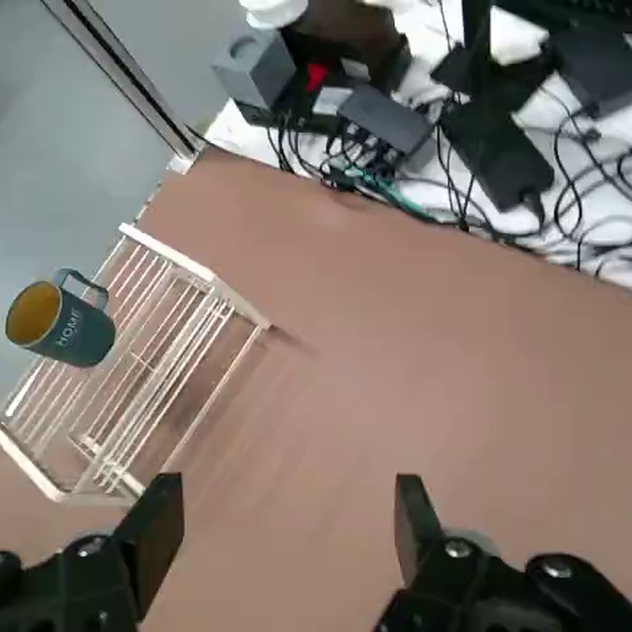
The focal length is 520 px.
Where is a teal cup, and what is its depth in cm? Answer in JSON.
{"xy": [57, 322], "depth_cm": 56.2}
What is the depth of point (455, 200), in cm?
74.9
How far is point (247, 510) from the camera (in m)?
0.68
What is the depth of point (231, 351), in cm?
77.5
